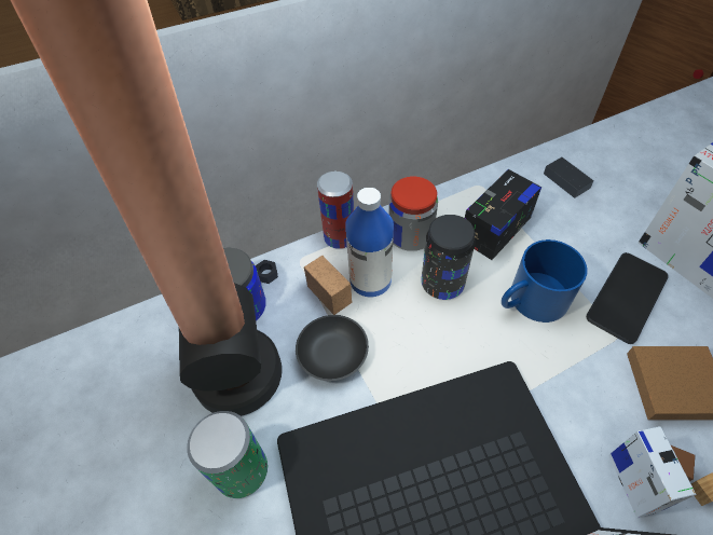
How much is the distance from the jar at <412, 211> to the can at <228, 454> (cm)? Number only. 41.7
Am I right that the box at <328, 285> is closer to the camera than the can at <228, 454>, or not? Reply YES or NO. NO.
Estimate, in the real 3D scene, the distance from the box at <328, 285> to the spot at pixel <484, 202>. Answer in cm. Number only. 28.3
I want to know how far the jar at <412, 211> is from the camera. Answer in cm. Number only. 77.4
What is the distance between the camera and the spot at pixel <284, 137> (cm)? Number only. 103.9
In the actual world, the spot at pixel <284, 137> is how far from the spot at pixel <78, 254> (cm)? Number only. 45.6
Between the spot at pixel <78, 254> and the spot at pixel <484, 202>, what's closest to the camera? spot at pixel <484, 202>
